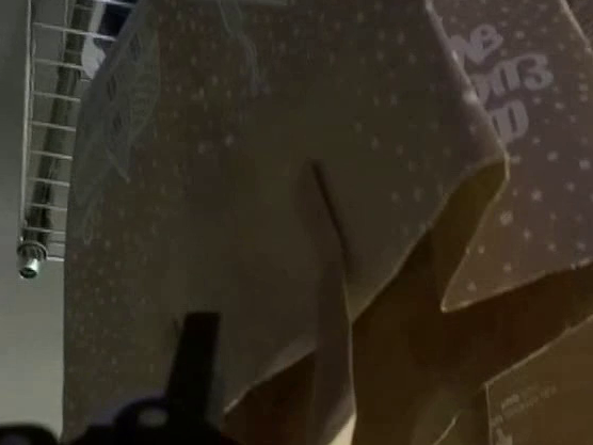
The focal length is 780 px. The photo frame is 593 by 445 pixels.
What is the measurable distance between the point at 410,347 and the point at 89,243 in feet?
0.80

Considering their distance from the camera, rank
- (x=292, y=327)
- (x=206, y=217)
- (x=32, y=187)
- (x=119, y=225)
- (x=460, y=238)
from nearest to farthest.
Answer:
(x=460, y=238) → (x=292, y=327) → (x=206, y=217) → (x=119, y=225) → (x=32, y=187)

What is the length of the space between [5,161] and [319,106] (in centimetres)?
77.2

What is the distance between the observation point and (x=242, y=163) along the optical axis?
36.7cm

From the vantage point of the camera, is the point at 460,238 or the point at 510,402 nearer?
the point at 460,238

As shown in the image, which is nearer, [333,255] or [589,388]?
[333,255]

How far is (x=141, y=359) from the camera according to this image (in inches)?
16.25

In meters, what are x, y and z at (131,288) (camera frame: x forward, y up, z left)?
(0.436, -0.037, 0.092)

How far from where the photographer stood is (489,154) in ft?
0.80

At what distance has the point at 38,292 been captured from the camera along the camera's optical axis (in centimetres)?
87.5

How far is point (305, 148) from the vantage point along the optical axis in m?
0.33

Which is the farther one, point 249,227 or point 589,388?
point 589,388

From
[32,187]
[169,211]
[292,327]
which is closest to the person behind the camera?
[292,327]

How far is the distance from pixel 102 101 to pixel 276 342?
0.29m

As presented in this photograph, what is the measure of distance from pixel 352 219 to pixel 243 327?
0.07 meters

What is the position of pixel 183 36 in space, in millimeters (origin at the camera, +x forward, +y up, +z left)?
(450, 104, 64)

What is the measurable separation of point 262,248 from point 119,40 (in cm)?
26.5

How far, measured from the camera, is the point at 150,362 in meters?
0.40

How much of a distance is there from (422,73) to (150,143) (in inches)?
8.58

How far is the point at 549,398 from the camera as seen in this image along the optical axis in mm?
427

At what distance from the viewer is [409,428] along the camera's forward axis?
0.35 metres

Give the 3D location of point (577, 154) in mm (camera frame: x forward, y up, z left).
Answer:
(304, 26, -108)

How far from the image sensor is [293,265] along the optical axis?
1.029 feet
